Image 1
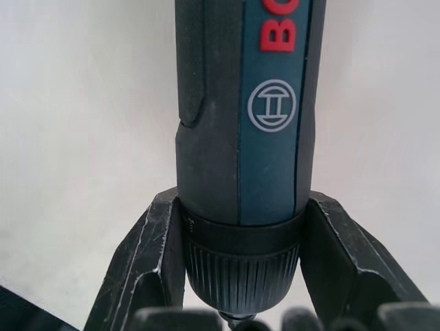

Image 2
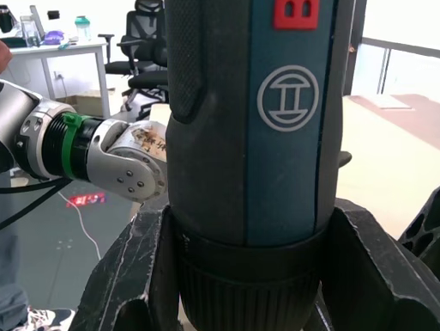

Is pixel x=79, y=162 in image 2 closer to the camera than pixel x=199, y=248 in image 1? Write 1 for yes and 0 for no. 0
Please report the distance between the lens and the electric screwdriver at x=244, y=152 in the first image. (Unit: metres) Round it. Around 0.06 m.
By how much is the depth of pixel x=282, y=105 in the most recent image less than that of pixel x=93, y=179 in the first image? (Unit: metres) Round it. 0.07 m.
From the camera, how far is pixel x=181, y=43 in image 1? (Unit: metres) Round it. Around 0.06 m.
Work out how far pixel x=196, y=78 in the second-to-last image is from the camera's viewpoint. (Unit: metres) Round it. Around 0.06 m.
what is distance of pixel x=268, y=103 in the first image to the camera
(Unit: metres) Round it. Around 0.06 m.
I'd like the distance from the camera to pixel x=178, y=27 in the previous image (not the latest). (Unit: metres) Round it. Around 0.06 m.
